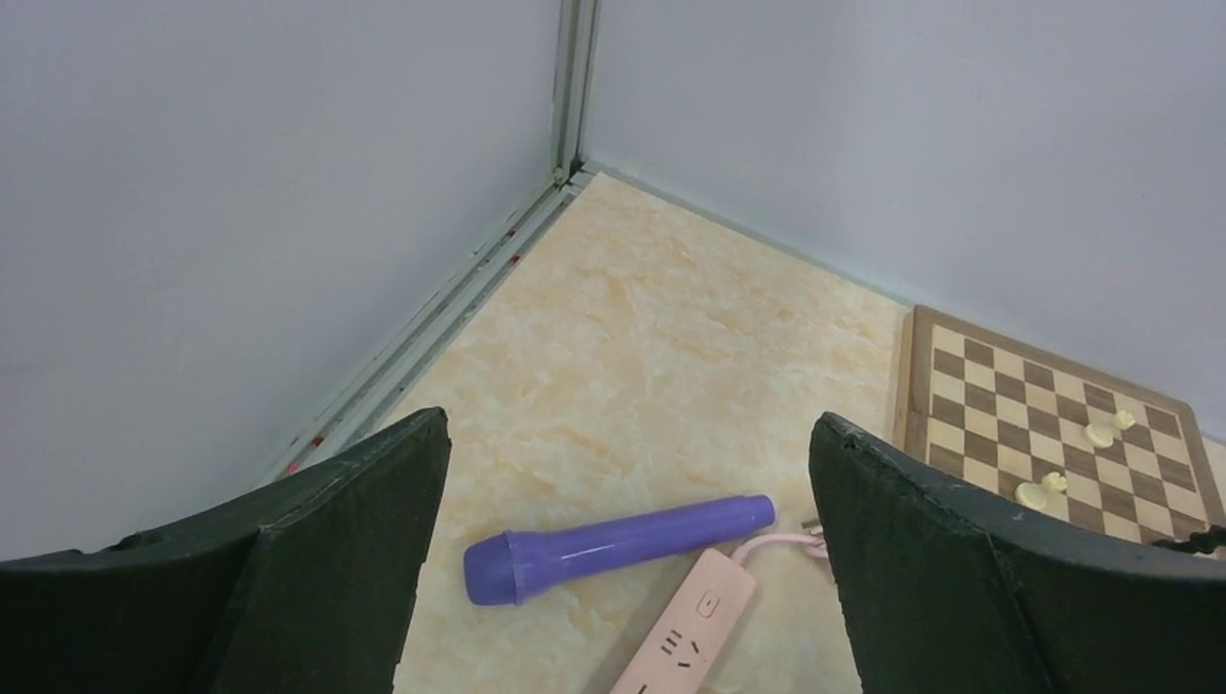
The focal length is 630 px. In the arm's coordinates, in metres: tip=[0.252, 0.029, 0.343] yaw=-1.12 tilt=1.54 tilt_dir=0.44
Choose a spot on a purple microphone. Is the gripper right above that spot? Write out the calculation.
Purple microphone: at (615, 547)
Going straight down, the gripper lands at: (537, 690)
Offset right in the image ≈ 0.045 m
Offset up in the image ≈ 0.086 m
Image right, in the arm's axes = (cos(yaw), sin(yaw)) = (cos(-1.12), sin(-1.12)) = (0.436, -0.900)
Image up, in the arm's axes = (-sin(yaw), cos(yaw)) = (0.900, 0.436)
Move = offset right × image right + offset up × image up = 0.045 × (0.436, -0.900) + 0.086 × (0.900, 0.436) = (0.097, -0.003) m
New position = tip + move = (0.252, 0.029) + (0.097, -0.003) = (0.349, 0.026) m
Length of the move = √(0.097² + (-0.003)²) = 0.097 m
Lined up (within 0.02 m)? 0.097 ≥ 0.02, so no
